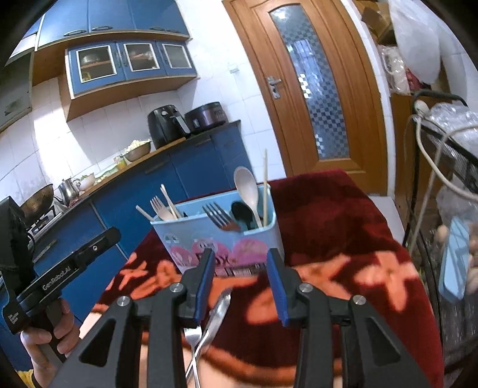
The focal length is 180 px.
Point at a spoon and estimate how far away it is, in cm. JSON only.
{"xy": [241, 212], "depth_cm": 27.4}
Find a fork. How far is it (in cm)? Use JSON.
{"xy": [193, 336], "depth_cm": 17.8}
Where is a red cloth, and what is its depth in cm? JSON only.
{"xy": [341, 245], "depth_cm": 25.2}
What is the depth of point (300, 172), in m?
1.429
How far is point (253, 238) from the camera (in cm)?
23.1
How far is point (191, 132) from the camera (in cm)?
131.6
